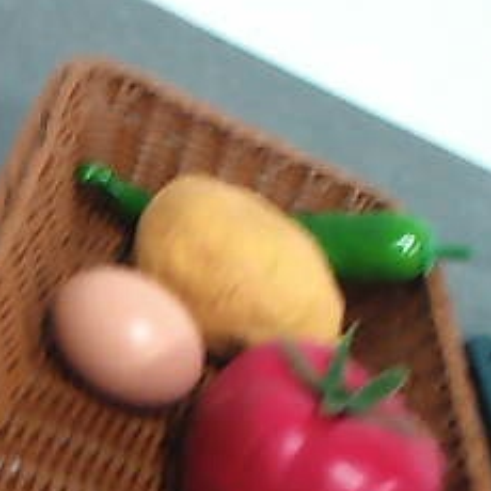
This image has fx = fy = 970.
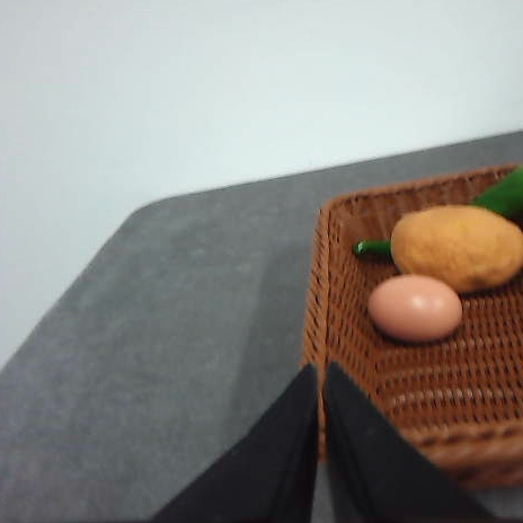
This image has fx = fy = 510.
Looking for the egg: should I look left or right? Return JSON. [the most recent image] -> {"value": "right"}
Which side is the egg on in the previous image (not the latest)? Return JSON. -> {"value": "left"}
